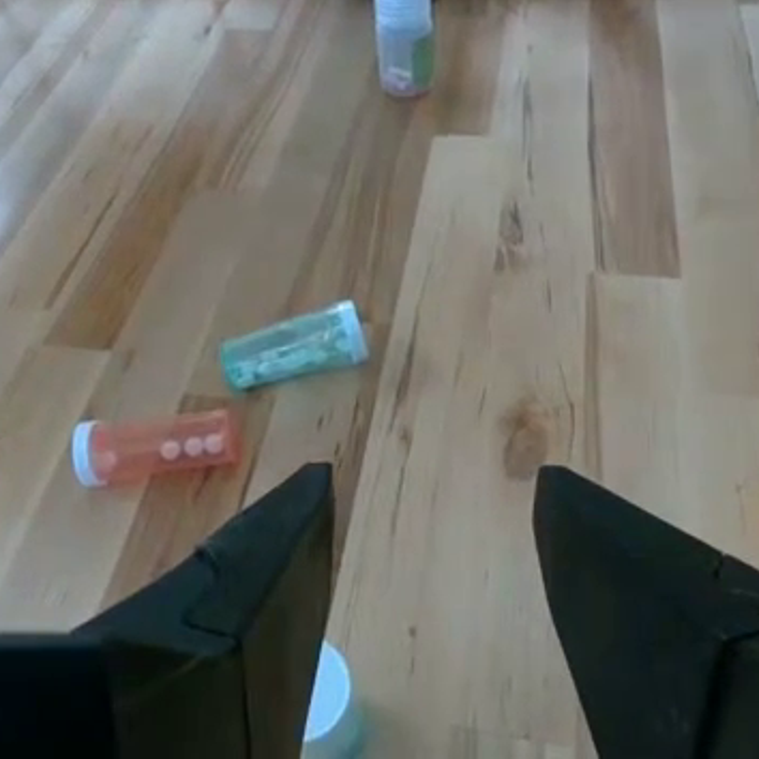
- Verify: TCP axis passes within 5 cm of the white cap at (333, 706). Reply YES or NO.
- NO
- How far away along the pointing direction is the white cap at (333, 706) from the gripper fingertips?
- 0.041 m
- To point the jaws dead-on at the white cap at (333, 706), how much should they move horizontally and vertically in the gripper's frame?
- left: 0.023 m; down: 0.084 m
